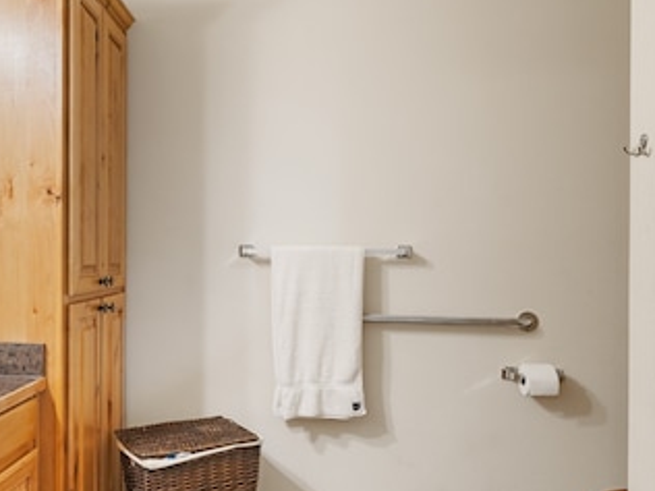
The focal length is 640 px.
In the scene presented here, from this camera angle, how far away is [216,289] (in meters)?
2.50

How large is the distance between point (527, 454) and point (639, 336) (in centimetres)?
137

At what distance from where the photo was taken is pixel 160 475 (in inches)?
77.6

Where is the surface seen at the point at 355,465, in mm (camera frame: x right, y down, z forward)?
(96, 855, 2508)

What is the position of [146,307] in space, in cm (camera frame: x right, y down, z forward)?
(-73, 25, 248)

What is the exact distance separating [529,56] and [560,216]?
0.60m

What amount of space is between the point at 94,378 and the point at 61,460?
341 mm

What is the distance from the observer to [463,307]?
2552mm

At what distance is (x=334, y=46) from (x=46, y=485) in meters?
1.88

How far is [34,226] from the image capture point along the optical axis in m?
1.76

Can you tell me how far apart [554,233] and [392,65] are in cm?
87

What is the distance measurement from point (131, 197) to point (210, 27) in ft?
2.41

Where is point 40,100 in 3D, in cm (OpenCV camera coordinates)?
(-84, -43, 177)

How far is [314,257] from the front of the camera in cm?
241

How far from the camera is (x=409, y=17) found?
258 centimetres

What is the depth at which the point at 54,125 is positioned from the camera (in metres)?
1.77

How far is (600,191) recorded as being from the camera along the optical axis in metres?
2.60

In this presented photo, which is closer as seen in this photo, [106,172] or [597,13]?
[106,172]

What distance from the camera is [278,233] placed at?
252 centimetres
